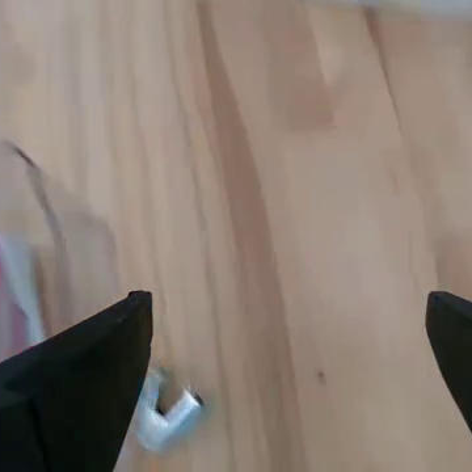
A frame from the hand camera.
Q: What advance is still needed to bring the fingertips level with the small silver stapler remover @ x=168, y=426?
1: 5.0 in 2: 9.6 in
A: 1
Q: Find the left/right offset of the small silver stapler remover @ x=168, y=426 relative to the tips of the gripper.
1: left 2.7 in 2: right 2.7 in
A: 1
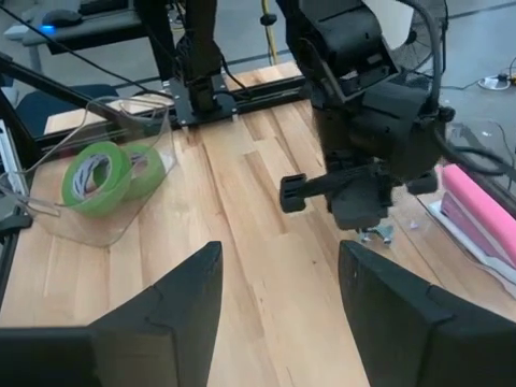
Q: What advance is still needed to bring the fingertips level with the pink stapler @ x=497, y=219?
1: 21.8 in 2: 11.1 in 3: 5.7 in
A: 2
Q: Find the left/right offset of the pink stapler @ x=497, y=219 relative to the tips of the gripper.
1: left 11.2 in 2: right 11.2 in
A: 2
